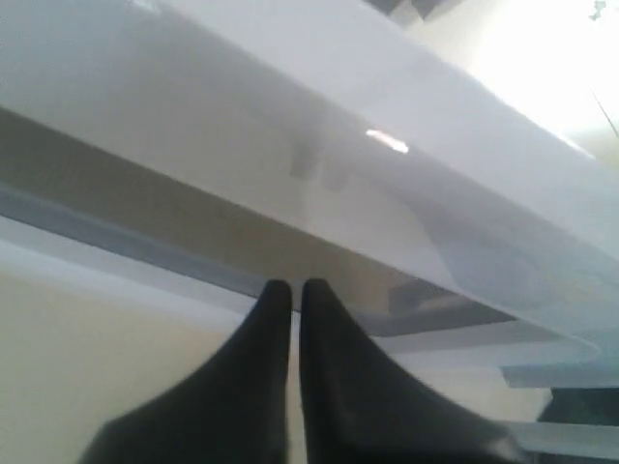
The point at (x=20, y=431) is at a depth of 23 cm.
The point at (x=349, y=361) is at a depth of 8 cm.
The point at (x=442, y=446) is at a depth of 5 cm.
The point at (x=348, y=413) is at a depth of 6 cm.
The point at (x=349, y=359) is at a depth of 8 cm.
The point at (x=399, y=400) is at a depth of 7 cm.
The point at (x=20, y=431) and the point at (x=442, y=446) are 25 cm apart.
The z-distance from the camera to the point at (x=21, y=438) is 23 cm.
